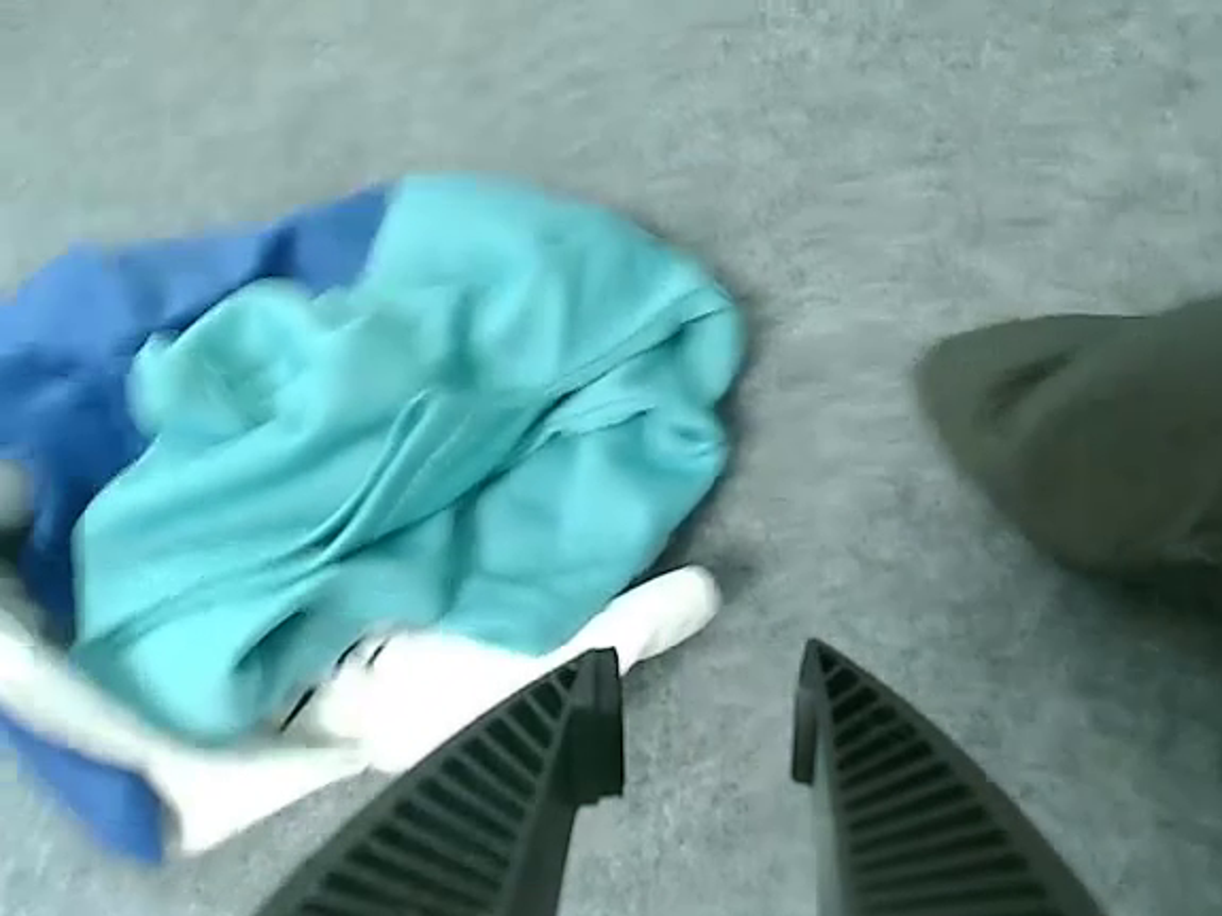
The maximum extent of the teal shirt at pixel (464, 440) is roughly 201mm.
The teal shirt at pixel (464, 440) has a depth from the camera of 256mm.
